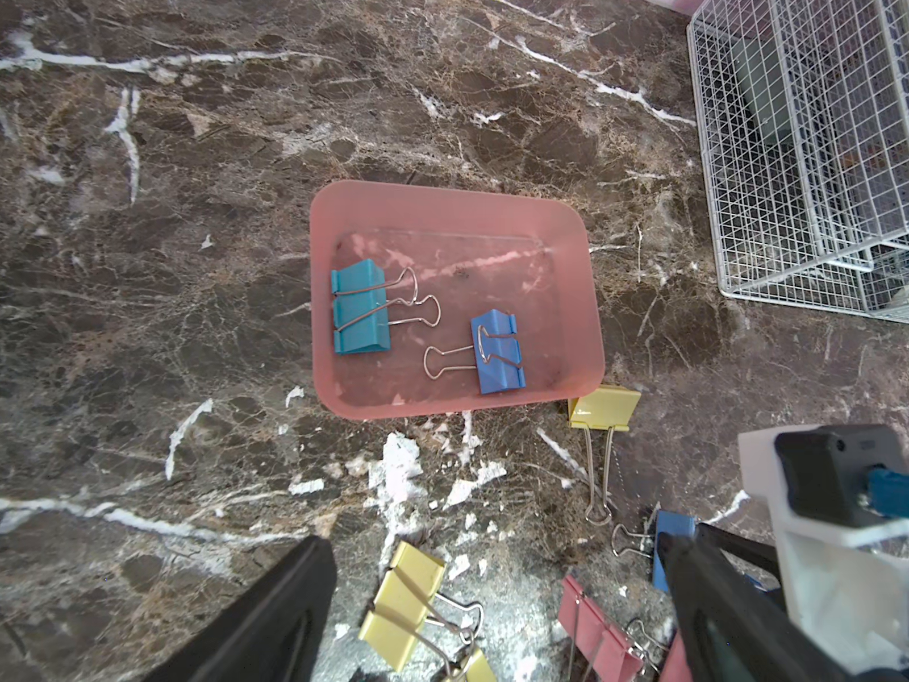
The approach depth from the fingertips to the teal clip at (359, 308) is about 16 centimeters.
